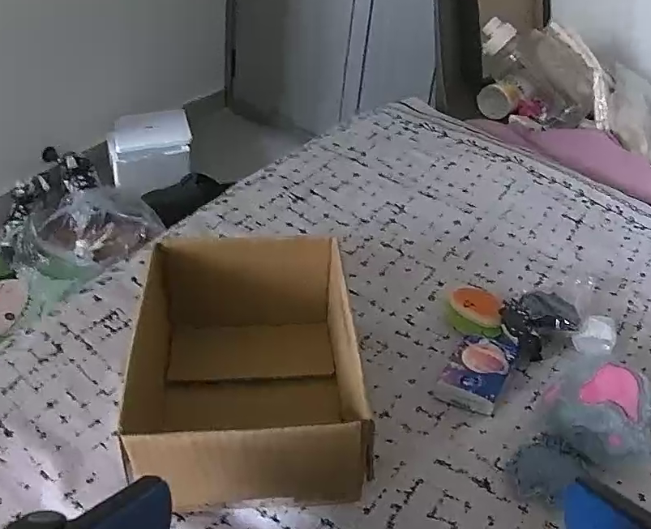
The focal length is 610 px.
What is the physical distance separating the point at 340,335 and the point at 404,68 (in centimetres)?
113.7

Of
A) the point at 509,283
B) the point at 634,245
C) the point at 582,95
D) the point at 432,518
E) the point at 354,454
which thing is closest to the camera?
the point at 354,454

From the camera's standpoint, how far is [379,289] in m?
0.58

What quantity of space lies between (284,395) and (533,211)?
39.2 cm

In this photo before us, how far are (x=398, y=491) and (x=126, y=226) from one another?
1.02m

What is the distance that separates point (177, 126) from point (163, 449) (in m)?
1.25

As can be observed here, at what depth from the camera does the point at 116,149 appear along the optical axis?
139.5 centimetres

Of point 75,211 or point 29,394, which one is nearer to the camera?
point 29,394

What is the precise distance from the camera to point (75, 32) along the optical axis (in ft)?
4.30

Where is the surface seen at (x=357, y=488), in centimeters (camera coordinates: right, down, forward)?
(2.0, 14.7, 37.8)

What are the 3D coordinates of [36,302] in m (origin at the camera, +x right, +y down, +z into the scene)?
(-0.595, 0.064, 1.141)

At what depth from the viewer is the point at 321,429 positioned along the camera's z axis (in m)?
0.33

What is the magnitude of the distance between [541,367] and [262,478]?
27.1 cm

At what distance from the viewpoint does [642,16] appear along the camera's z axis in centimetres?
100.5

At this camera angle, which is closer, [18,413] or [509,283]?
[18,413]

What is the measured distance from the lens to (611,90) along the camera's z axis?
916 mm

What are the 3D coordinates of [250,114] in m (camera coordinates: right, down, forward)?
(-0.233, -0.462, 1.812)

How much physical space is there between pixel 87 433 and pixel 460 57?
0.79m

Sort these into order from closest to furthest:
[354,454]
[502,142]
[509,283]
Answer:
[354,454], [509,283], [502,142]

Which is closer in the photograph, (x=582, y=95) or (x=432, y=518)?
(x=432, y=518)

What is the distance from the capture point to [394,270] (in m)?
0.60

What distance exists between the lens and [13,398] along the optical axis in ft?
1.45

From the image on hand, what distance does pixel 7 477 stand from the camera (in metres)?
0.39
